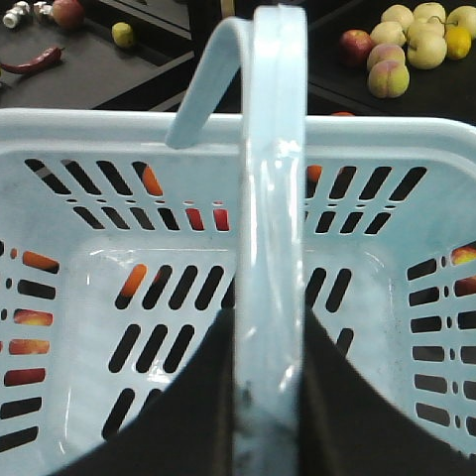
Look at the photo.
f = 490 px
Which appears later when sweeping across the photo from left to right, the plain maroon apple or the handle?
The plain maroon apple
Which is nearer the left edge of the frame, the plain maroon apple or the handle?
The handle
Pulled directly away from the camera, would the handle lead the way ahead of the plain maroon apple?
No
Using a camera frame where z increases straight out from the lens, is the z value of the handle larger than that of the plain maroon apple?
No
